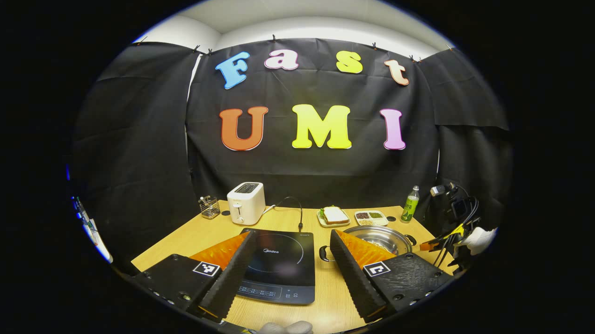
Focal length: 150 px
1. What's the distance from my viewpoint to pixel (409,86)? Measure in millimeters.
about 704 millimeters
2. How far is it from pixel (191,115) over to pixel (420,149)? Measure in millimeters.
about 1559 millimeters
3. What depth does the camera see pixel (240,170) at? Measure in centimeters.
about 84.4 centimeters
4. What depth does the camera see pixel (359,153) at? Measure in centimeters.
about 81.9 centimeters
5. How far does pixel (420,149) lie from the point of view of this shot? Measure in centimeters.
about 74.1 centimeters
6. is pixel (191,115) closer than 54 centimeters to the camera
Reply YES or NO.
NO
